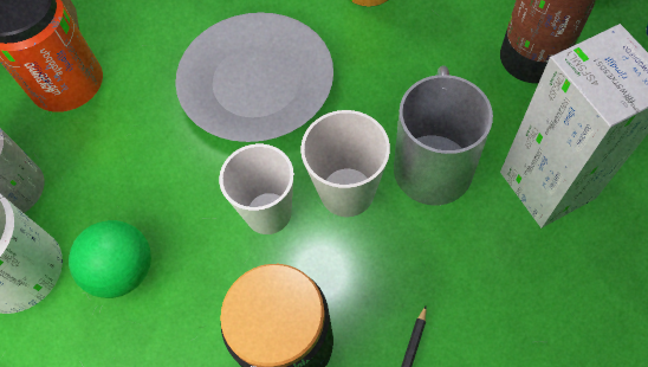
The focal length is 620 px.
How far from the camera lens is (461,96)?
0.594 metres

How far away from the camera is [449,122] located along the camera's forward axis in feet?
2.106

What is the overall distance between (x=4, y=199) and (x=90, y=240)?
8.0cm

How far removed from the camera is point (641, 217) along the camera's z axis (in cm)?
62.2

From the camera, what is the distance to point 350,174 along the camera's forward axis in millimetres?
657

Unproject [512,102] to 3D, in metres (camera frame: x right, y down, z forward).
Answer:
(0.213, -0.091, 0.691)

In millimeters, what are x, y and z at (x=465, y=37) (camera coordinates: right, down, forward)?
(169, -175, 734)

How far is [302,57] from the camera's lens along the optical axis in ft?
2.372

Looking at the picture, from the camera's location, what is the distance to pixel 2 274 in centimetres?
54.5

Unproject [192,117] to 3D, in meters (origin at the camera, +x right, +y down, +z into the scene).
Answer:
(-0.143, -0.072, 0.683)

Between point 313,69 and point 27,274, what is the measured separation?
14.13 inches

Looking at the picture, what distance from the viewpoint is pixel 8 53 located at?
2.021ft

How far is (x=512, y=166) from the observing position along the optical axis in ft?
2.033

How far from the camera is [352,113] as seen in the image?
1.916 feet

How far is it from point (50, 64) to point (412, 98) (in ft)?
1.206
